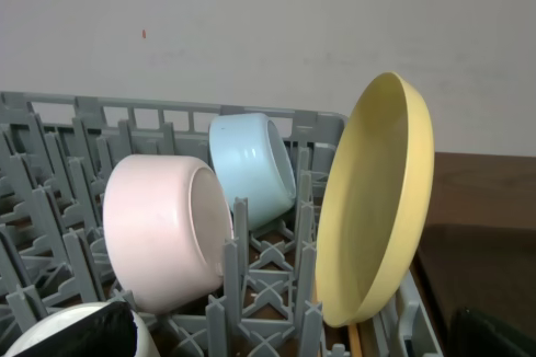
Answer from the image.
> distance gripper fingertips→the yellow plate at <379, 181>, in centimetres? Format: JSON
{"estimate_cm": 20.4}
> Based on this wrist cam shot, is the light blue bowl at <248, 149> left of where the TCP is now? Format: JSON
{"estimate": true}
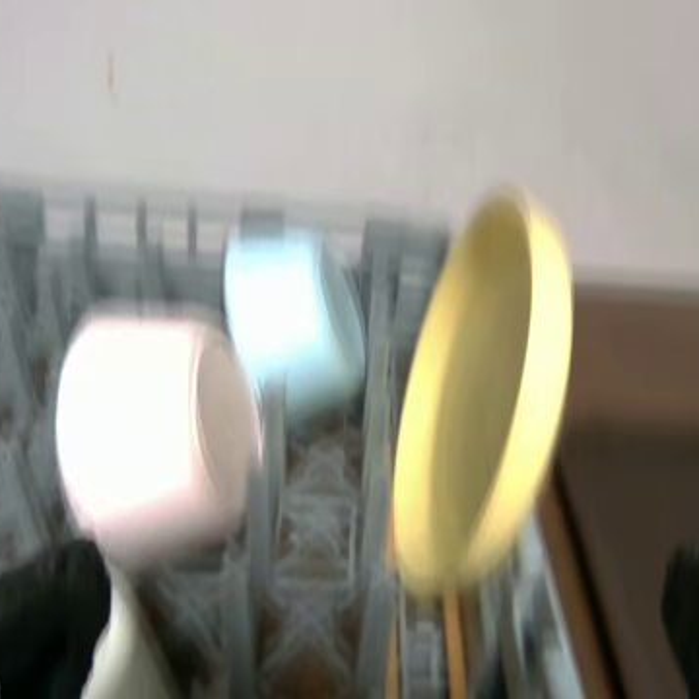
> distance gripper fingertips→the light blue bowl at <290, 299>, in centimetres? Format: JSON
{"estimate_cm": 25.7}
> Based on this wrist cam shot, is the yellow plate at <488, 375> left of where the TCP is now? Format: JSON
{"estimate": false}
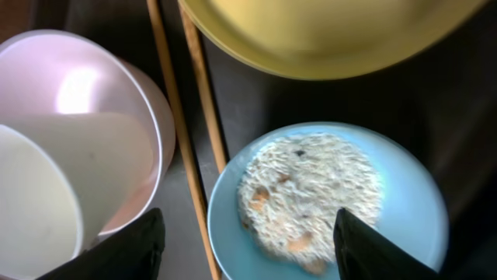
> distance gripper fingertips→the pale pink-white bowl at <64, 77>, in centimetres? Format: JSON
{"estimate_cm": 16.3}
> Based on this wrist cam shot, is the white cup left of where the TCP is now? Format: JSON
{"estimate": true}
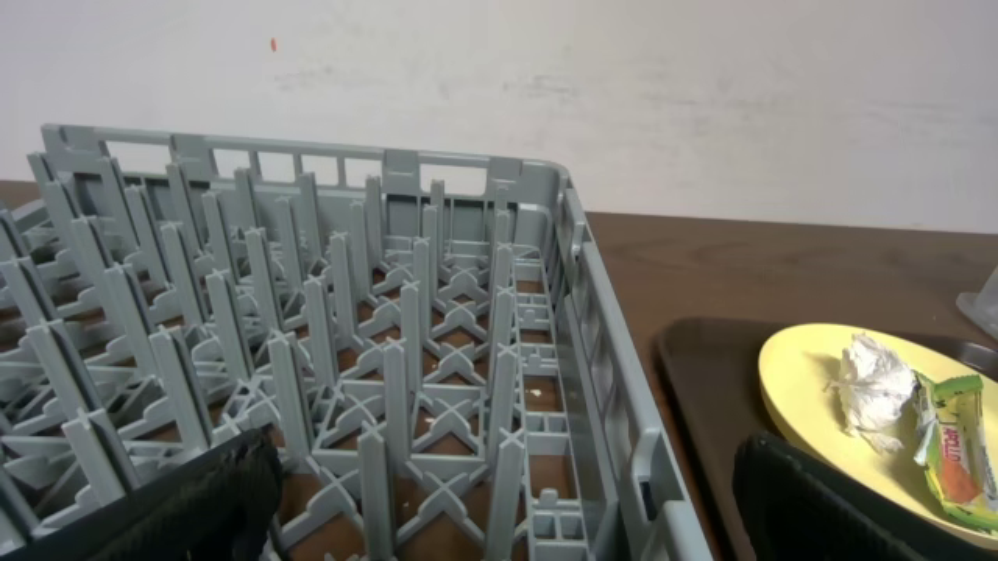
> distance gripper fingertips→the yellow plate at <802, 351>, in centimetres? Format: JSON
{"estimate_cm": 37.4}
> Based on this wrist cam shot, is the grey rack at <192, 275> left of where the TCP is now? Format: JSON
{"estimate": true}
